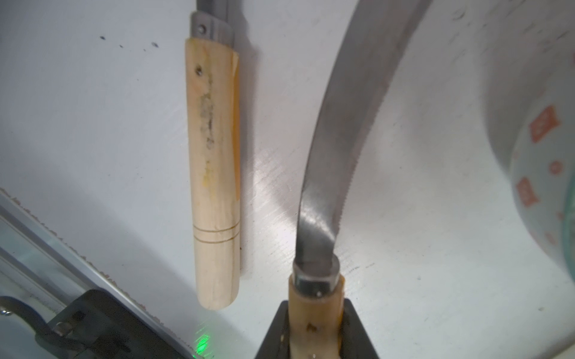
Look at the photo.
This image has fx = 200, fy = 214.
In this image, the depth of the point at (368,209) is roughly 5in.
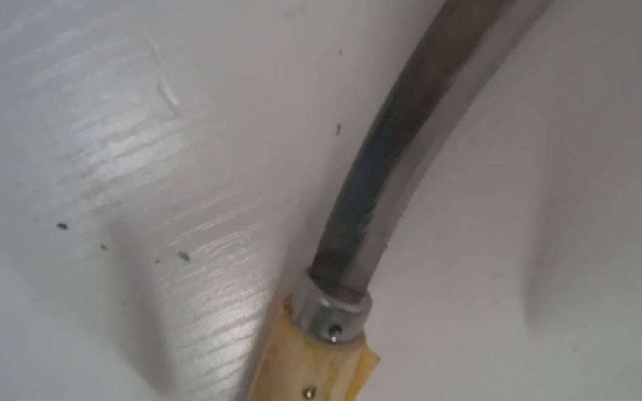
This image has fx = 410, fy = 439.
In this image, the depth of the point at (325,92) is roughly 3in.
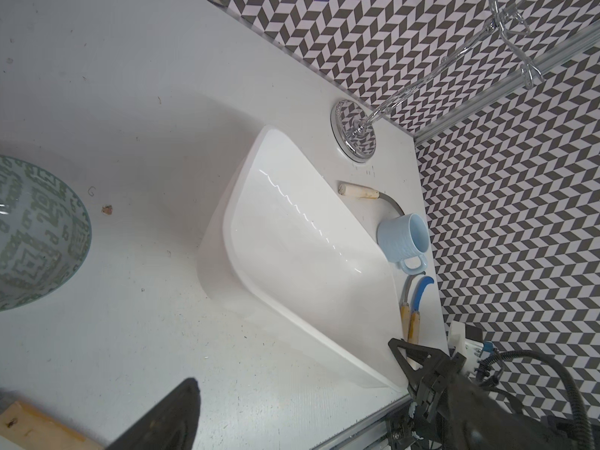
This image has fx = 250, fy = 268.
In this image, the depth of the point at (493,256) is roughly 27in.
